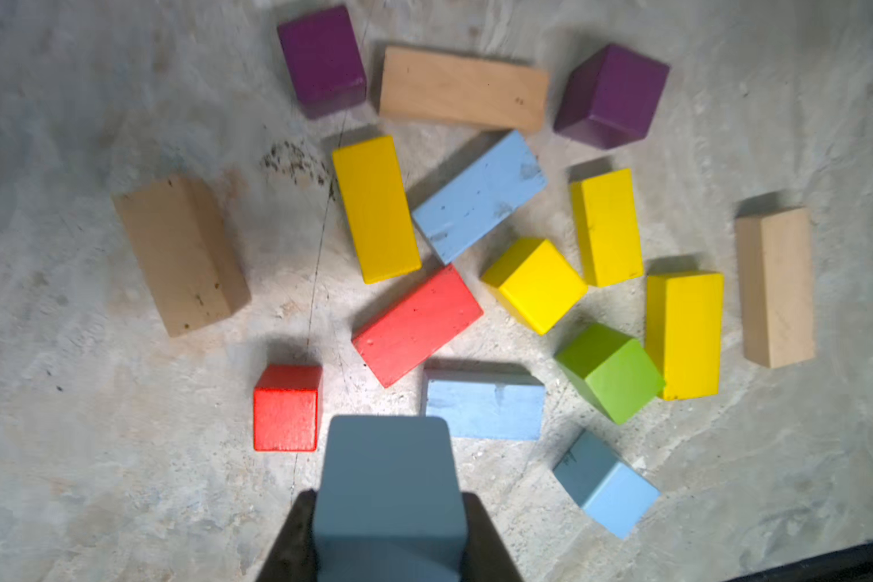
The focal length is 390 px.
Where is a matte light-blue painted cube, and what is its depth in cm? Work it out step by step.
Location: (502, 180)
Edge pixels: (427, 239), (533, 155)
Apparent span = √((533 − 427)² + (239 − 155)²) = 135 px
Actual span ≈ 6.1 cm
Distance = focal length × actual span / apparent span = 390 × 6.1 / 135 = 17.6 cm
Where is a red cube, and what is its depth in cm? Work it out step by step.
Location: (288, 388)
Edge pixels: (254, 407), (318, 409)
Apparent span = √((318 − 254)² + (409 − 407)²) = 64 px
Actual span ≈ 2.9 cm
Distance = focal length × actual span / apparent span = 390 × 2.9 / 64 = 17.7 cm
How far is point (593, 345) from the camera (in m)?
0.194
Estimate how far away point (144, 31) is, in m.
0.175
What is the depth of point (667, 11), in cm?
18.5
